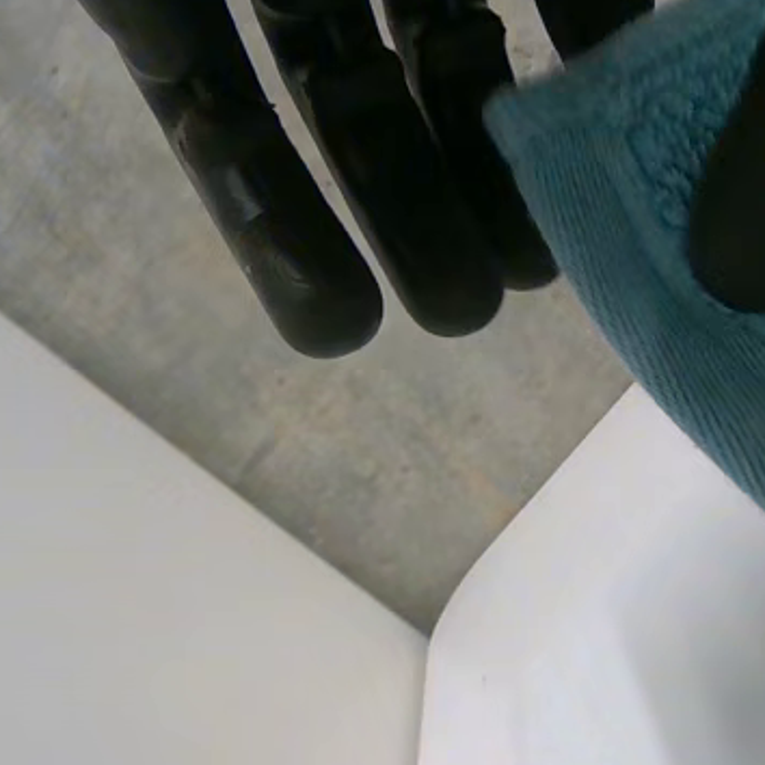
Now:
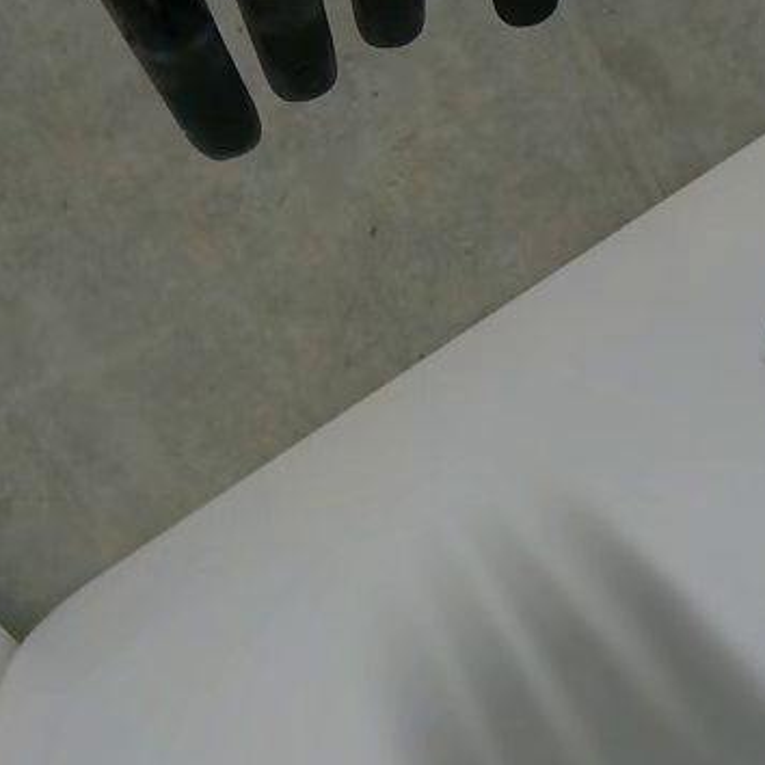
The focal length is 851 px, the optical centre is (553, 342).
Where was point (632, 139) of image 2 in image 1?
out of view
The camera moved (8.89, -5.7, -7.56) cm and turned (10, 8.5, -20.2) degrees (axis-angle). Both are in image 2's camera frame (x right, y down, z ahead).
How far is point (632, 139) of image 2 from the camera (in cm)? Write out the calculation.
Match in image 1: out of view, so can't triangulate
Depth ≈ 67.1 cm
